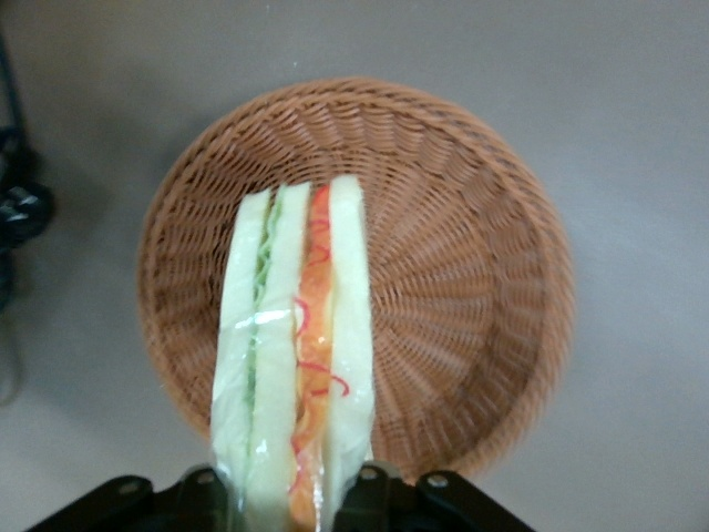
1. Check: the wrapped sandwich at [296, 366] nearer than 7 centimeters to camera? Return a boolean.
False
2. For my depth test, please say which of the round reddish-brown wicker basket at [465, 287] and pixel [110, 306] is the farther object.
Pixel [110, 306]
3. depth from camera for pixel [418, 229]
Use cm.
30.8 centimeters
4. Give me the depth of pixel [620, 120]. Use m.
0.289 meters
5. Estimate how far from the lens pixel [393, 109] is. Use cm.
25.5 centimeters
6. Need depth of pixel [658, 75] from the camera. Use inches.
11.1 inches
